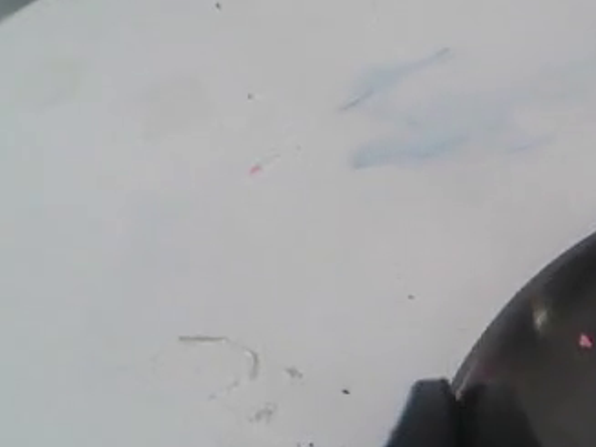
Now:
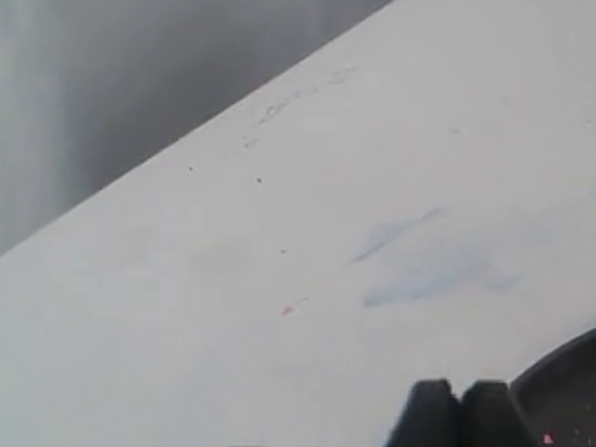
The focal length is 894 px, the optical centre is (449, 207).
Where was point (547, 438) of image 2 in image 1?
[584, 340]
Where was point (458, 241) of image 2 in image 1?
[469, 90]
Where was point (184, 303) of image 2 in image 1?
[124, 155]
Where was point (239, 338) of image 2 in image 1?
[193, 201]
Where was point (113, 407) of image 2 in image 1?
[33, 281]
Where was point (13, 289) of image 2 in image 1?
out of view
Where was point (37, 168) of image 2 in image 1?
out of view
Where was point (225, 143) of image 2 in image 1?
out of view
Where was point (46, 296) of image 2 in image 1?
out of view
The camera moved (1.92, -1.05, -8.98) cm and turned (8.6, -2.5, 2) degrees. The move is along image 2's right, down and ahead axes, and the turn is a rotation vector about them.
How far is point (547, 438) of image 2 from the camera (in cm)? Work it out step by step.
Same point in image 1: (584, 340)
Lens distortion: small
Corrected for the turn = (584, 340) rotated by (-8.6, 2.5, -2) degrees = (637, 477)
Parallax in x = 637 - 547 = 90 px
Pixels from centre = 637 - 449 = 188 px
Depth = (focal length · move right - pixels from centre · move ahead) / parallax = (894 · 1.92 - 188 · (-8.98)) / 90 = (1716.48 - (-1688.24)) / 90 = 3404.72 / 90 = 37.8 cm
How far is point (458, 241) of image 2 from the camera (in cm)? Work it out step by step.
Same point in image 1: (469, 90)
Lens distortion: small
Corrected for the turn = (469, 90) rotated by (-8.6, 2.5, -2) degrees = (506, 223)
Parallax in x = 506 - 458 = 48 px
Pixels from centre = 506 - 449 = 57 px
Depth = (focal length · move right - pixels from centre · move ahead) / parallax = (894 · 1.92 - 57 · (-8.98)) / 48 = (1716.48 - (-511.86)) / 48 = 2228.34 / 48 = 46.4 cm
